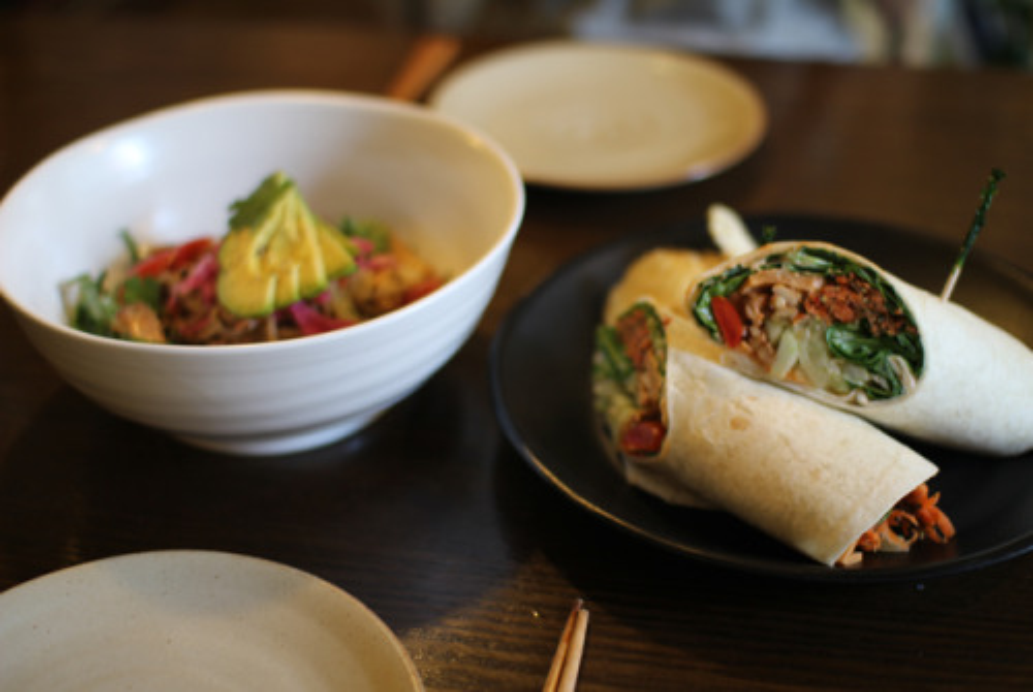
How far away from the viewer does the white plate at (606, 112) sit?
70.6cm
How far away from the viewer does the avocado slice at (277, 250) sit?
47.5cm
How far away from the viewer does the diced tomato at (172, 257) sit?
50.1cm
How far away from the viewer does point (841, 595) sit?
42.5cm
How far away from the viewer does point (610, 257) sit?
54.3cm
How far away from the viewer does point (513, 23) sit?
104.2cm
